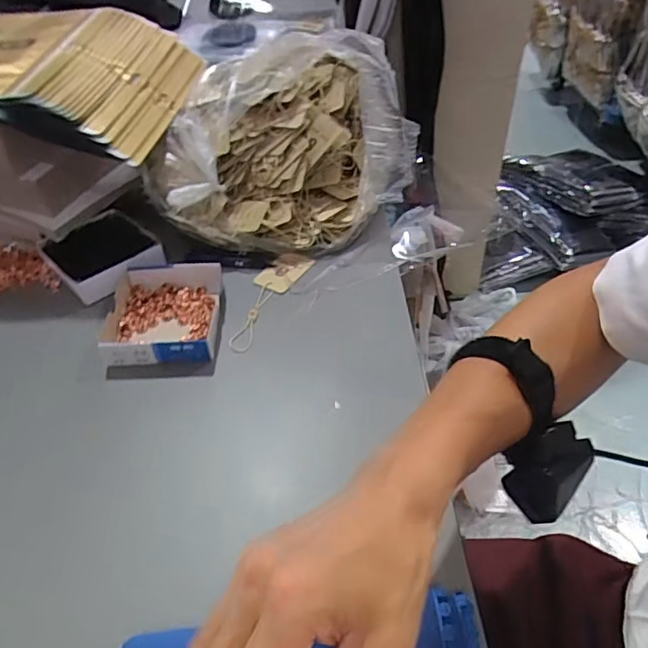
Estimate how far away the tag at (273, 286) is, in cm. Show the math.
Edge pixels: (301, 256), (230, 349)
True size ≈ 11.8 cm
Size in pixels = √((301 − 230)² + (349 − 256)²) = 117 px
Focal length ≈ 550 px
Distance = focal length × true size ÷ size in pixels = 550 × 11.8 ÷ 117 = 55.5 cm
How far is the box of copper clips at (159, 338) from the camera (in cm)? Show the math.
Edge pixels: (106, 316), (220, 316)
True size ≈ 10.8 cm
Size in pixels = 220 − 106 = 114 px
Distance = focal length × true size ÷ size in pixels = 550 × 10.8 ÷ 114 = 52.1 cm
